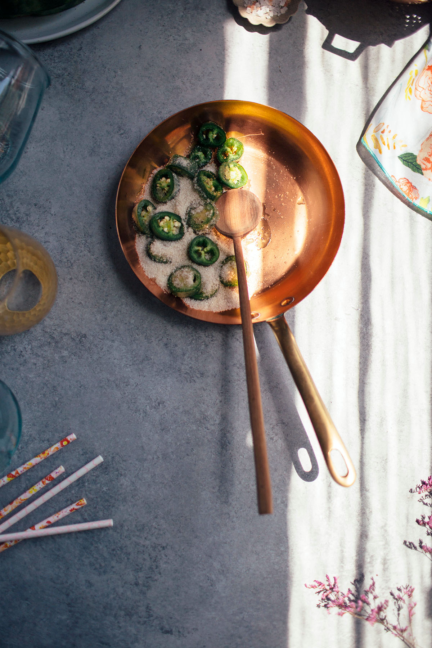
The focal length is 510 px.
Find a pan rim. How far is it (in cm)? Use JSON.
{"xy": [270, 289], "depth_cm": 47.2}
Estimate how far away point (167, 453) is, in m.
0.47
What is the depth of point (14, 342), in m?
0.48
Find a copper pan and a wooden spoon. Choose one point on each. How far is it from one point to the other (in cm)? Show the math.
Copper pan: pixel (284, 217), depth ≈ 48.0 cm
Wooden spoon: pixel (236, 228), depth ≈ 45.4 cm
Gap across the image ≈ 4.9 cm
Depth gap = 48.0 − 45.4 = 2.6 cm
Total distance = √(gap across the image² + depth gap²) = √(4.9² + 2.6²) = 5.5 cm
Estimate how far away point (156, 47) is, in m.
0.50
